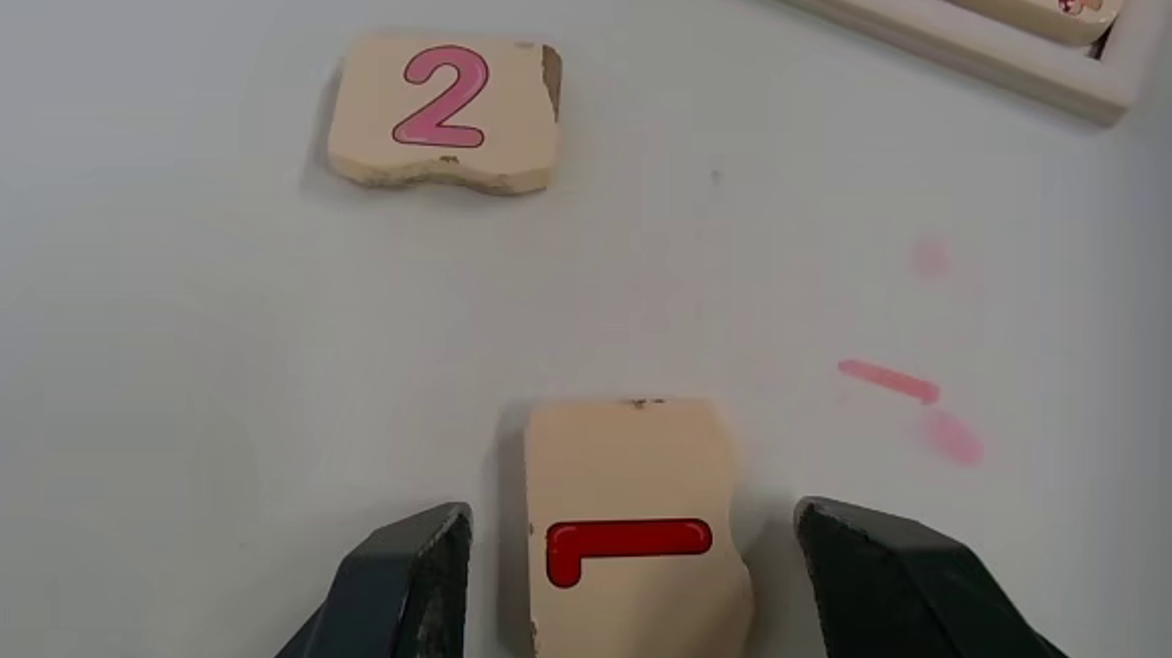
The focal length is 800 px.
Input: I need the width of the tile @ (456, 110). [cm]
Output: 3.4 centimetres
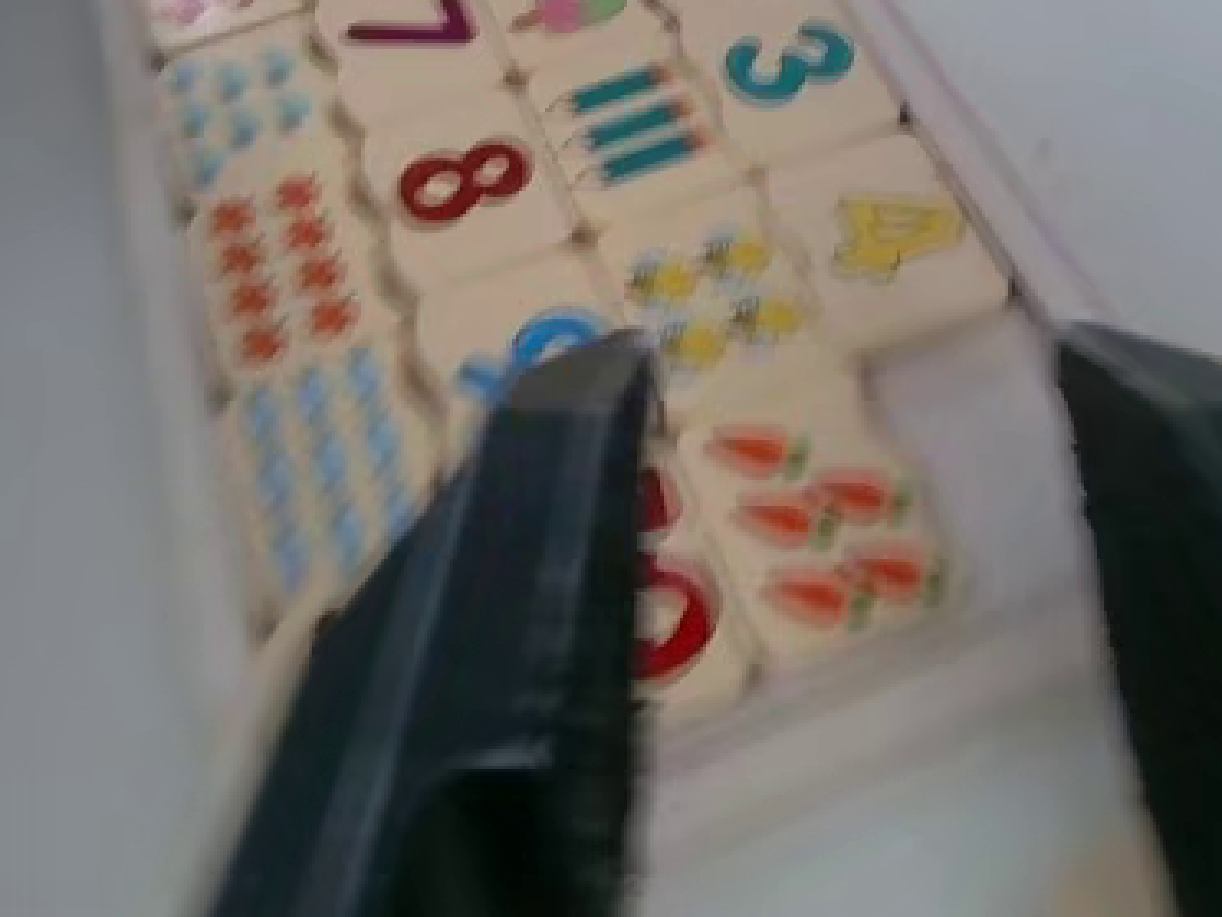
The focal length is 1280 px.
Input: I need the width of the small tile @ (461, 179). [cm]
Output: 2.7 centimetres
